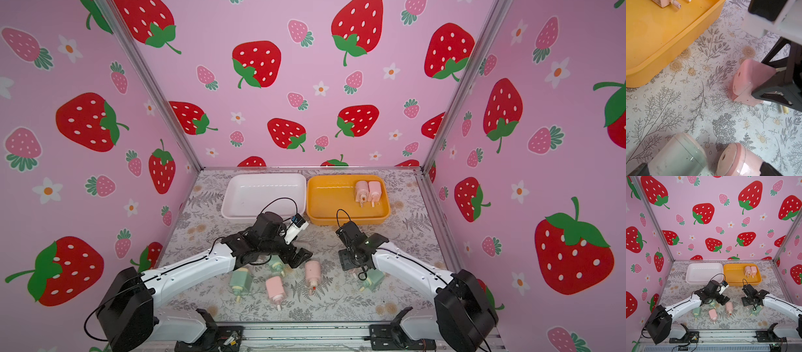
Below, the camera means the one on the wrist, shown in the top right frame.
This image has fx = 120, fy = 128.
Give the two-axis move, ignoring depth, that centers the gripper on the pale pink plastic sharpener at (x=735, y=166). Report lengths in inches. Reply in plain English. In the wrist camera view, aligning the jaws with the pale pink plastic sharpener at (x=735, y=166) takes a move of 1.3 inches to the right and 1.5 inches down.
What about the mint green plastic sharpener at (x=677, y=160), within 0.74 inches of the jaw tips? Write 1 for yes and 0 for no. 0
Along the approach direction, how far must the gripper still advance to reach the pale pink plastic sharpener at (x=735, y=166) (inches)? Reply in plain English. Along the gripper's pointing direction, the pale pink plastic sharpener at (x=735, y=166) lies ahead of the fingertips by 1.0 inches.
